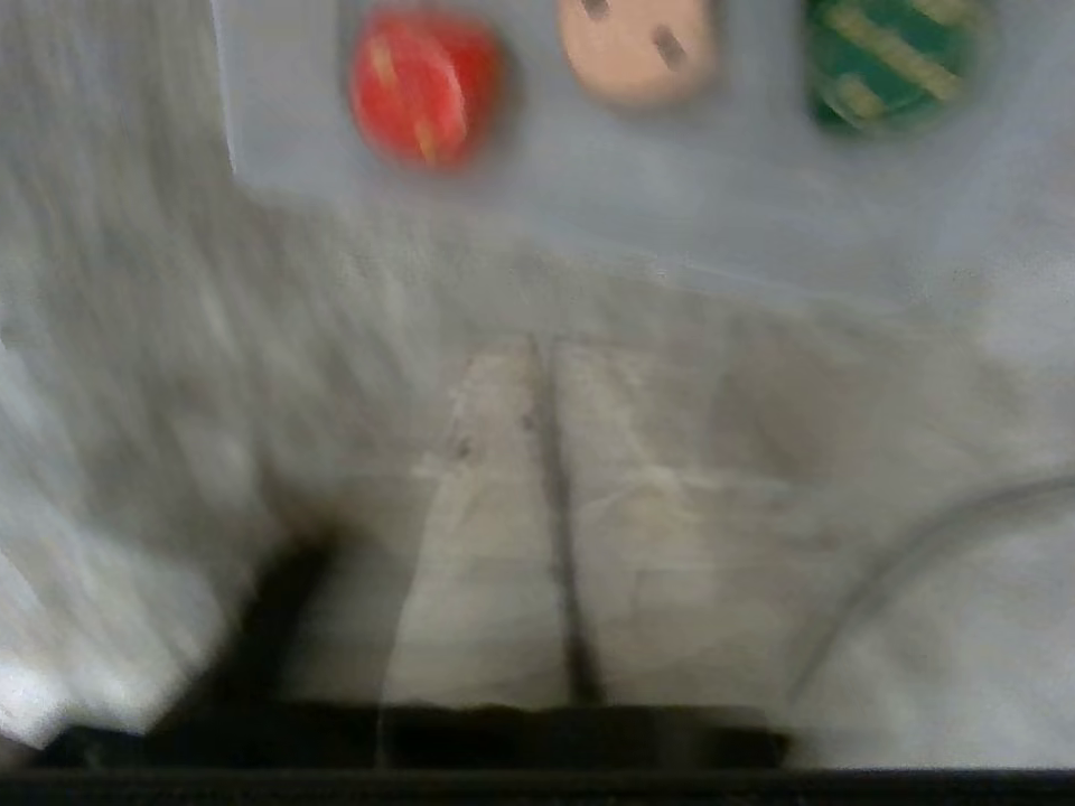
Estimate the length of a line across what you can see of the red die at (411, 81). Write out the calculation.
Actual span ≈ 5.5 cm
Endpoints: (352, 67), (495, 103)
Span in the image = sqrt((495 - 352)^2 + (103 - 67)^2) = 147 px
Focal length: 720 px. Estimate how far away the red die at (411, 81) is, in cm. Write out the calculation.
Distance from the camera = focal length * actual span / span in the image = 720 * 5.5 / 147 = 26.9 cm
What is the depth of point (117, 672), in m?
0.740
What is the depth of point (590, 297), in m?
0.349
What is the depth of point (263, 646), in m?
0.427
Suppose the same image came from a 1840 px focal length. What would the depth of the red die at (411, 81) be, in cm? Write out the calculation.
Distance from the camera = focal length * actual span / span in the image = 1840 * 5.5 / 147 = 68.8 cm
